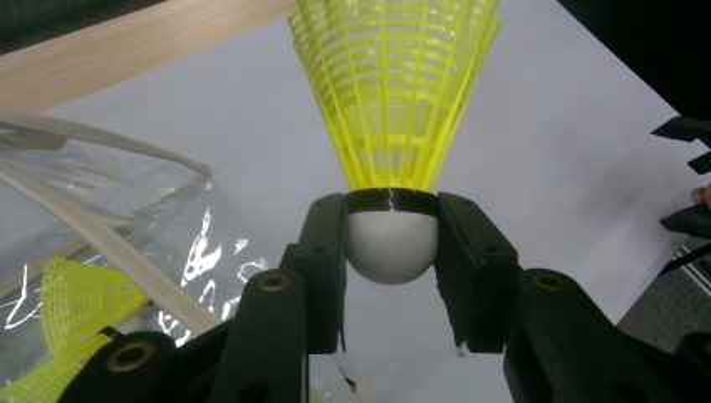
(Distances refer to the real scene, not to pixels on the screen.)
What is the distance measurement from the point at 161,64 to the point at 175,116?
6.6 centimetres

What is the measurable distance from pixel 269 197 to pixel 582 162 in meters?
0.37

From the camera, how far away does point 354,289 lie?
33.8 cm

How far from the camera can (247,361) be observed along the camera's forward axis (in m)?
0.05

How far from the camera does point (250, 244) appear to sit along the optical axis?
0.34 meters

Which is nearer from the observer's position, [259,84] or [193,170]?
[193,170]

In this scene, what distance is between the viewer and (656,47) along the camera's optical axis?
54.6cm

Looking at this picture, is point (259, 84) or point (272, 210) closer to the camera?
point (272, 210)

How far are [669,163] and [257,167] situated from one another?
0.51 meters

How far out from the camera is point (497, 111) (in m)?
0.45

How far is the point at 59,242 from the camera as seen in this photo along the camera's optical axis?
0.31 metres

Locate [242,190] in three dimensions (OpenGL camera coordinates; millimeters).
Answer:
(-111, 11, -353)

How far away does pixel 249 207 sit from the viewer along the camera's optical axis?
0.35 meters

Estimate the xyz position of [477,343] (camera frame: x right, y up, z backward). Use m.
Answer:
(0.027, -0.031, -0.080)

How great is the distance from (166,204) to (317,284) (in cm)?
30.3

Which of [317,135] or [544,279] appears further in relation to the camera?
[317,135]

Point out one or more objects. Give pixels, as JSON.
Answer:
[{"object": "yellow shuttlecock", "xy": [394, 101]}]

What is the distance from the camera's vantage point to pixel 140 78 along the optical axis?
0.38 m
